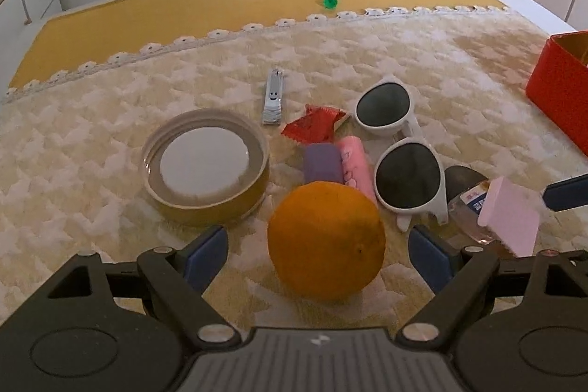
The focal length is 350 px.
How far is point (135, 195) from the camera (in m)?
0.19
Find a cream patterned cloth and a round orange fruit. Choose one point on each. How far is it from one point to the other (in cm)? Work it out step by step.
Cream patterned cloth: pixel (54, 184), depth ≈ 18.9 cm
Round orange fruit: pixel (326, 232), depth ≈ 13.0 cm
Difference across the image ≈ 18.4 cm
Depth difference = 18.9 - 13.0 = 5.9 cm
Straight-line distance = sqrt(difference across the image^2 + depth difference^2) = sqrt(18.4^2 + 5.9^2) = 19.3 cm
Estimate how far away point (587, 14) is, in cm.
146.4
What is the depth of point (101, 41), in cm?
31.6
